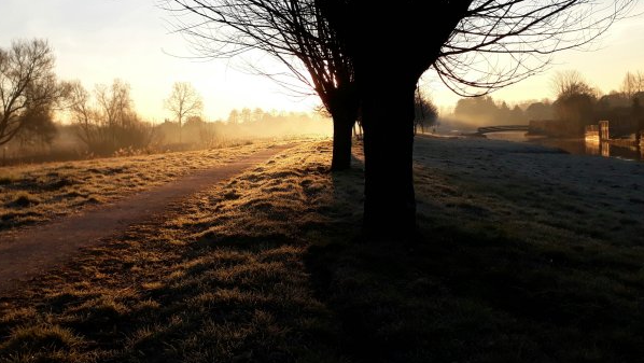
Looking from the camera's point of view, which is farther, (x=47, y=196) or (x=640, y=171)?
(x=640, y=171)

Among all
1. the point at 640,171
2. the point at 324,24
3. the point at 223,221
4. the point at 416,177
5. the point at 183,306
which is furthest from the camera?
the point at 640,171

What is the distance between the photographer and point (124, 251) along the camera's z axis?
7.16m

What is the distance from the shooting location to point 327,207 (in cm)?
929

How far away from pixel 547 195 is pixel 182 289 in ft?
41.9

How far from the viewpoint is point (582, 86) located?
3101 inches

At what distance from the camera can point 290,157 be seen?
2088 cm

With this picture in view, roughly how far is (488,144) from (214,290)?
4159 centimetres

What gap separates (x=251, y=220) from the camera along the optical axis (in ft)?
27.3

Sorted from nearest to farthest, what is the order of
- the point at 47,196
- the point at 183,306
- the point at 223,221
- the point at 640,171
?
the point at 183,306 < the point at 223,221 < the point at 47,196 < the point at 640,171

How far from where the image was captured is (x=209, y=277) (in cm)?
553

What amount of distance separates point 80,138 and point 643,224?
70.0 meters

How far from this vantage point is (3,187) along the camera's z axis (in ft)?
40.2

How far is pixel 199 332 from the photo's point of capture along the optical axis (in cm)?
405

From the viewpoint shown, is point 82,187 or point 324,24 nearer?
point 324,24

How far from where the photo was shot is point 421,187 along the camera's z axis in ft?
41.4

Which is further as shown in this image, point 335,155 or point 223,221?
point 335,155

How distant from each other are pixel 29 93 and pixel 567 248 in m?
48.8

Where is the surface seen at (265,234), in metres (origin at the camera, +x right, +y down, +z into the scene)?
(-0.94, 0.86, 7.37)

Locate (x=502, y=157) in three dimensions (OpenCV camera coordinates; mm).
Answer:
(11680, -1569, 30732)

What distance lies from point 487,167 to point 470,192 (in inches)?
417

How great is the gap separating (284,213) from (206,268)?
9.64ft

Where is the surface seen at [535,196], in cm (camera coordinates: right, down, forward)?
(635, 44, 1421)
